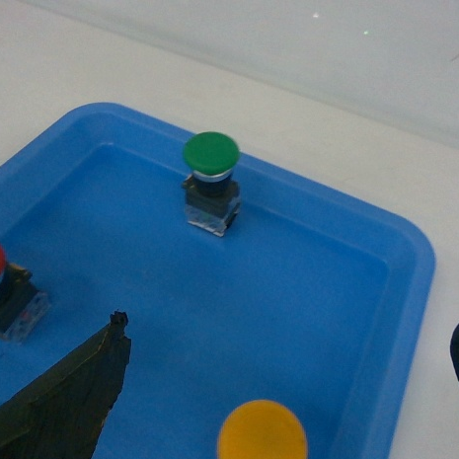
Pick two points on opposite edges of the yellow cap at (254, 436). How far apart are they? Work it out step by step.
Physical span ≈ 3.6 cm
Endpoints: (219, 436), (305, 436)
Apparent span = 305 − 219 = 86 px
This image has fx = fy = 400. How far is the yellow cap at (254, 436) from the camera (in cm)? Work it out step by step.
Depth = focal length × physical span ÷ apparent span = 400 × 3.6 ÷ 86 = 16.7 cm
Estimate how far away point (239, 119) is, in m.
0.41
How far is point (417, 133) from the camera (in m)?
0.43
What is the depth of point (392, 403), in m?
0.22
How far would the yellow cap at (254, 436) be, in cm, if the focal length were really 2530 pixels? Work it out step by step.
Depth = focal length × physical span ÷ apparent span = 2530 × 3.6 ÷ 86 = 105.9 cm
